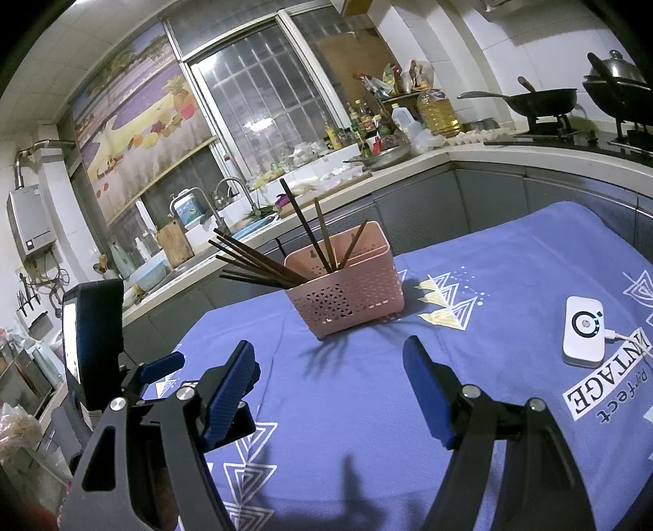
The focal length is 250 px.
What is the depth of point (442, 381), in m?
0.083
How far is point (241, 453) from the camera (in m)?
0.254
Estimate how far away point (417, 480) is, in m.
0.161
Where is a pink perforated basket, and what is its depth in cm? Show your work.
Position in the image: (336, 301)
Edge pixels: (289, 298), (394, 263)
Span in pixels = √((394 - 289)² + (298 - 263)²) = 111 px
Real span ≈ 15.3 cm
Depth = focal length × real span / span in pixels = 250 × 15.3 / 111 = 34.5 cm
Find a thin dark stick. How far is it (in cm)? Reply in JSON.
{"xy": [347, 253], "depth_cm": 34.5}
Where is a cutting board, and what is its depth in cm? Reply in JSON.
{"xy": [171, 237], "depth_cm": 126.1}
